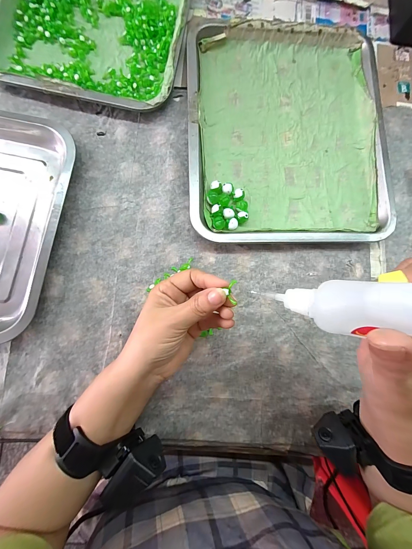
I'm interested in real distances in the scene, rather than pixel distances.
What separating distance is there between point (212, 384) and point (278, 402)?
0.266 feet

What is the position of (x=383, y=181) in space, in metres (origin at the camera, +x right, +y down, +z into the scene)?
(0.231, -0.121, 0.303)

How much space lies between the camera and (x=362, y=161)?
0.32m

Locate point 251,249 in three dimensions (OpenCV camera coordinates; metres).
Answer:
(0.058, -0.032, 0.297)

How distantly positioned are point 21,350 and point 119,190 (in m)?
0.22

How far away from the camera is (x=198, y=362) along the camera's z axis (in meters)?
0.28

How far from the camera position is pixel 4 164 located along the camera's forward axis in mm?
283

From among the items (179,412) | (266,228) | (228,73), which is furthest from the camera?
(228,73)

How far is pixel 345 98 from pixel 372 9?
167mm

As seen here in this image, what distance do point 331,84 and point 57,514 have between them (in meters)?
0.60

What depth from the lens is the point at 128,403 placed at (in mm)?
207

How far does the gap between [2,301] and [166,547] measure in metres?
0.29

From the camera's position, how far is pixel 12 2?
305mm

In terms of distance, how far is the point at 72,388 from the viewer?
10.30 inches

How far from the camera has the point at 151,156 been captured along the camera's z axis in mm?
306

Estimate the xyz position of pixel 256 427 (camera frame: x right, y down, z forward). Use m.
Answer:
(0.059, 0.177, 0.269)

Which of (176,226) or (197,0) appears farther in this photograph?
(197,0)

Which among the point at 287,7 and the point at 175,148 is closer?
the point at 175,148

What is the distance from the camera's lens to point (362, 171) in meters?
0.32

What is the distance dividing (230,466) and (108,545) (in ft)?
0.54

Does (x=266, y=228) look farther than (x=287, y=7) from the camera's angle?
No

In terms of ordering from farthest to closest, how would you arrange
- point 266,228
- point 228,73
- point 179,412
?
point 228,73, point 266,228, point 179,412

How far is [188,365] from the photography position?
27.5 cm
